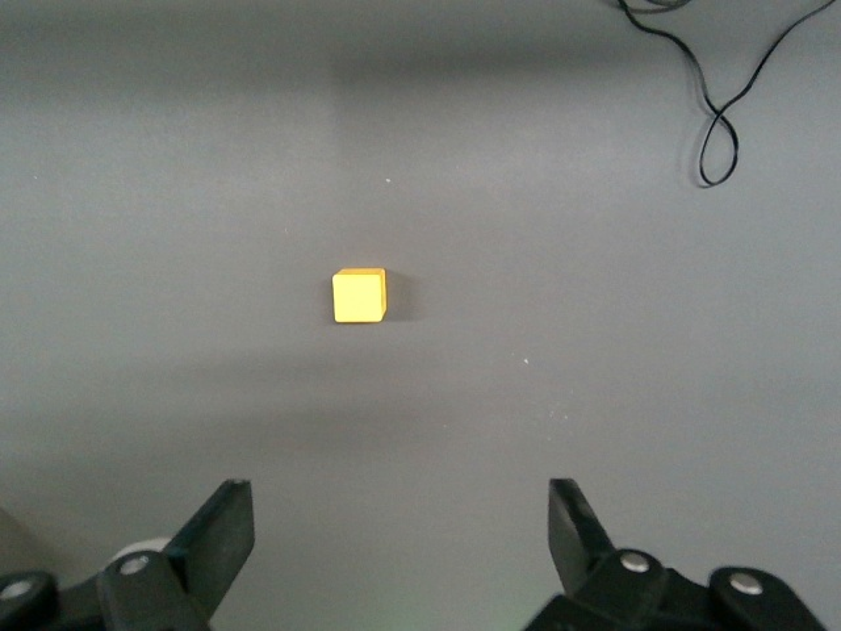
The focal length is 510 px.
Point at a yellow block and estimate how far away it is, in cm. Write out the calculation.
Pixel: (358, 285)
Opposite edges: (359, 268), (359, 322)
Apparent span = 322 - 268 = 54 px
Physical span ≈ 5.6 cm
Distance = focal length * physical span / apparent span = 510 * 5.6 / 54 = 52.9 cm
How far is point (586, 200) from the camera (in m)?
0.56
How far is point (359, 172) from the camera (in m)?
0.56
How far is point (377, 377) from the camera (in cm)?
60.4
